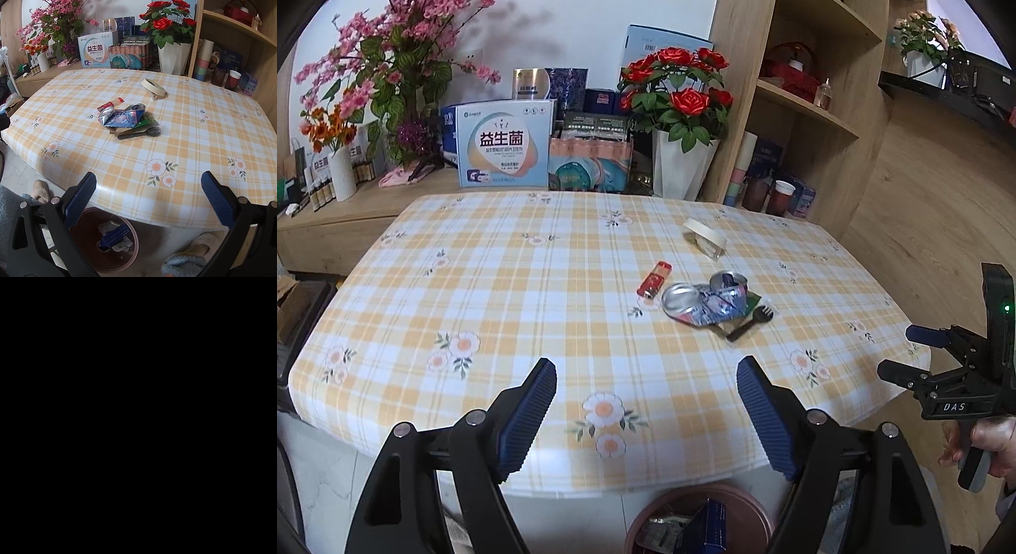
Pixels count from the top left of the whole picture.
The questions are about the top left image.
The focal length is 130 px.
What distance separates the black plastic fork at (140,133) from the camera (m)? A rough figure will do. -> 0.32 metres.
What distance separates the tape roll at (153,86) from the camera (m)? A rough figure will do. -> 0.38 metres.
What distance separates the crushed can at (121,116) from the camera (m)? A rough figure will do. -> 0.33 metres.
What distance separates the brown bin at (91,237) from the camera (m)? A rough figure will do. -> 0.45 metres.
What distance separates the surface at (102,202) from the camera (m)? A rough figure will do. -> 0.22 metres.
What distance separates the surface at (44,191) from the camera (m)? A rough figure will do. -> 0.61 metres.
